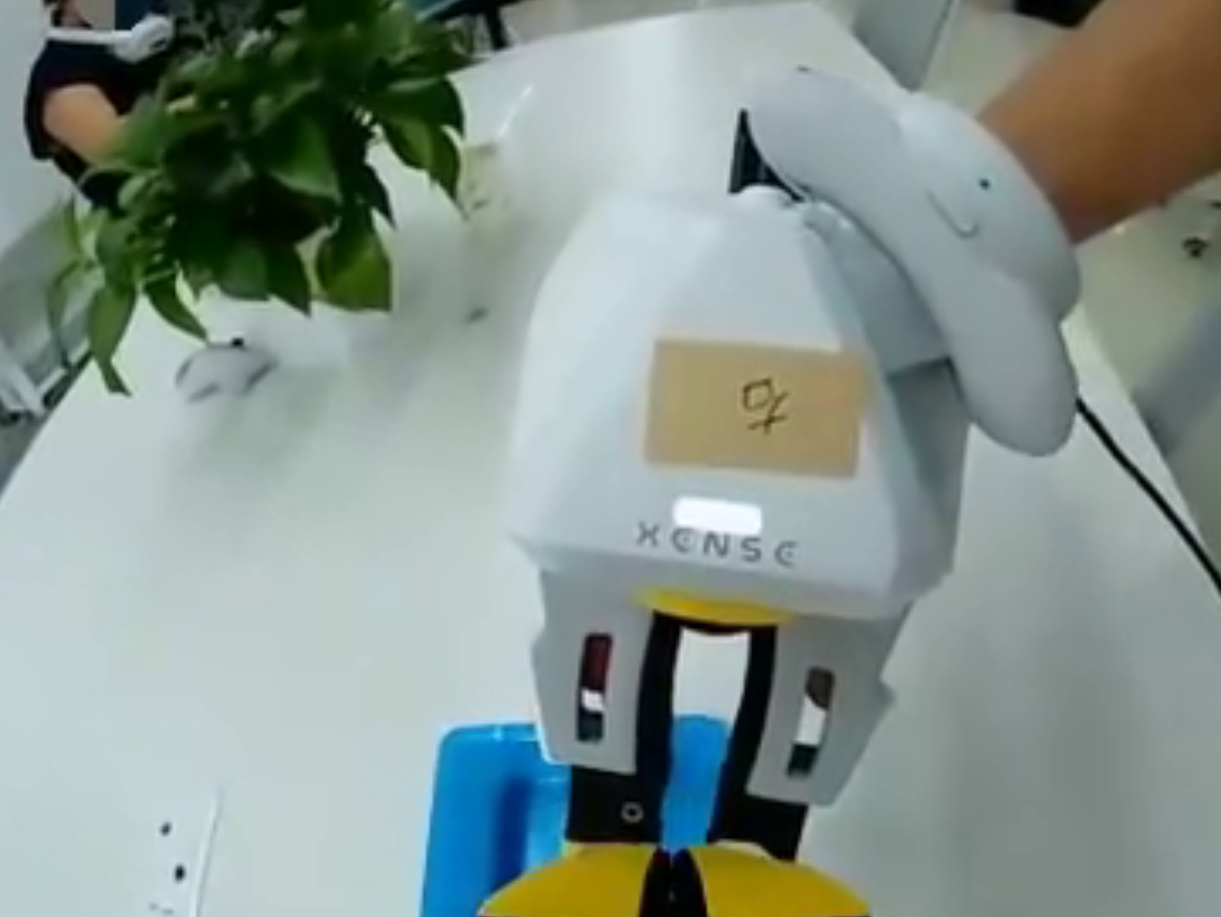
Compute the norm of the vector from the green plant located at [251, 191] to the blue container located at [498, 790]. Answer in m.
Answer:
approximately 0.428 m
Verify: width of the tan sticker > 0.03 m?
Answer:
no
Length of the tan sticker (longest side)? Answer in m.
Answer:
approximately 0.026 m
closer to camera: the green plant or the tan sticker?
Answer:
the tan sticker
